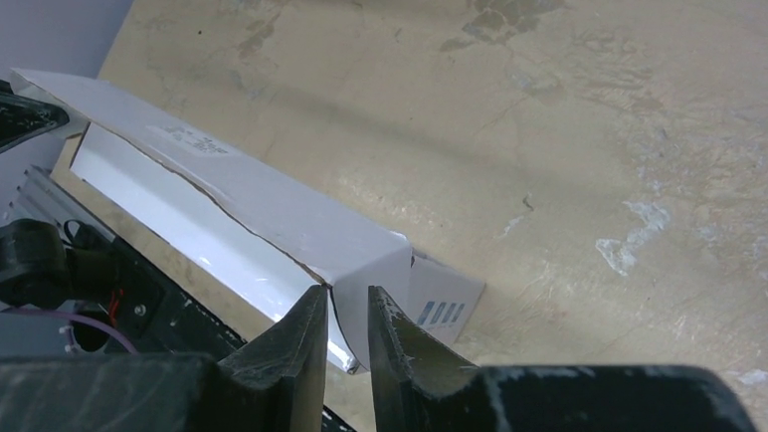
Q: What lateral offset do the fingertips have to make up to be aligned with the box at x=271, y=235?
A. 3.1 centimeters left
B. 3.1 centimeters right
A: A
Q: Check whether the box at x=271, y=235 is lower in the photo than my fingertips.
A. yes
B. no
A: B
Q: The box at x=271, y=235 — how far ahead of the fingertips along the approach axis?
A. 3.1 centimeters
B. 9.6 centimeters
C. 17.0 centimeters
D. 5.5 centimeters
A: A
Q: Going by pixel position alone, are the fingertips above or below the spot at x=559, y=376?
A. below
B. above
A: B
